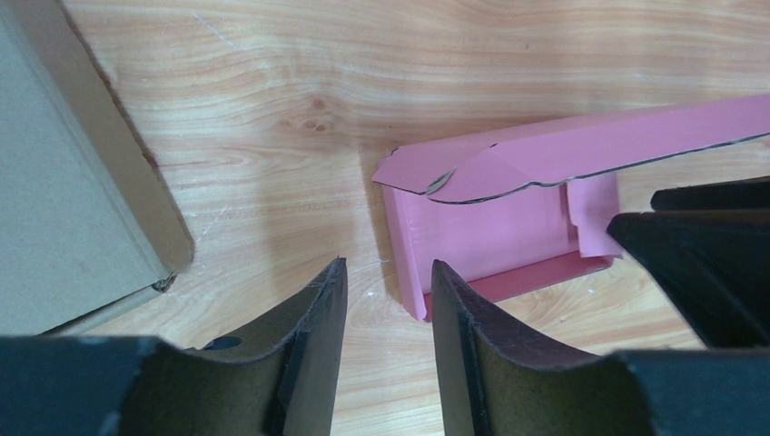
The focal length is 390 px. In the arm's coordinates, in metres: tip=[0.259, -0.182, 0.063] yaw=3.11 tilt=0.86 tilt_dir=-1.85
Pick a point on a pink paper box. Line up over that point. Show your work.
Pink paper box: at (508, 245)
Spot straight below the gripper: (357, 248)
Offset right in the picture ≈ 0.091 m
Offset up in the picture ≈ 0.000 m
Picture right, in the arm's axes = (cos(yaw), sin(yaw)) = (cos(3.11), sin(3.11)) = (-1.000, 0.032)
Picture up, in the arm's axes = (-sin(yaw), cos(yaw)) = (-0.032, -1.000)
Move = offset right × picture right + offset up × picture up = 0.091 × (-1.000, 0.032) + 0.000 × (-0.032, -1.000) = (-0.091, 0.003) m
Target = tip + move = (0.259, -0.182) + (-0.091, 0.003) = (0.168, -0.179) m
Distance to move = √((-0.091)² + 0.003²) = 0.091 m
Already lined up (within 0.02 m)? 0.091 ≥ 0.02, so no
